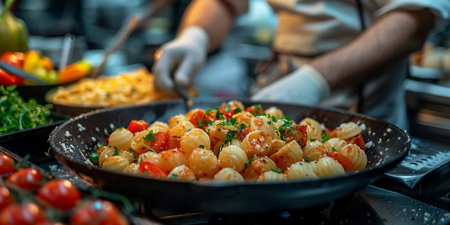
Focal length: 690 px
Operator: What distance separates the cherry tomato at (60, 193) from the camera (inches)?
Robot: 20.7 in
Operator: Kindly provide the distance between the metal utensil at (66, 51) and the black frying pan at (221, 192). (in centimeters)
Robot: 78.5 cm
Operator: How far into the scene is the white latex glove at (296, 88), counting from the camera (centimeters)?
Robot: 101.1 cm
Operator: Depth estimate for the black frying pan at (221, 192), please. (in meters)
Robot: 0.551 m
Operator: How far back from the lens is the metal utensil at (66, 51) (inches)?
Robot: 49.7 in
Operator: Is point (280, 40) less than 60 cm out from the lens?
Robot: no
